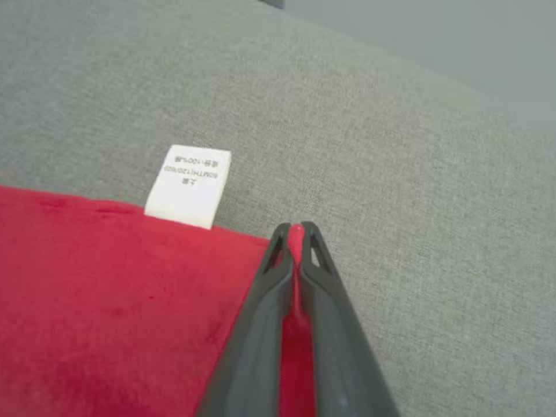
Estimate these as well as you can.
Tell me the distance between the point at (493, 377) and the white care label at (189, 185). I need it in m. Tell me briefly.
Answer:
Going straight from the point at (493, 377) to the white care label at (189, 185) covers 0.188 m.
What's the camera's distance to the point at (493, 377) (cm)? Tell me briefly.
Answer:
The z-distance from the camera to the point at (493, 377) is 15.0 cm.
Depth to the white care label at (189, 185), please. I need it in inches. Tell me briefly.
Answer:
The camera is separated from the white care label at (189, 185) by 4.3 in.
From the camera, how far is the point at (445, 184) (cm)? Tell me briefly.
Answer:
The distance from the camera to the point at (445, 184) is 19.3 cm.
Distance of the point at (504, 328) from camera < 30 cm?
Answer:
yep
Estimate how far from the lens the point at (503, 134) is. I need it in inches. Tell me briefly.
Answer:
Looking through the camera, the point at (503, 134) is about 8.9 in away.
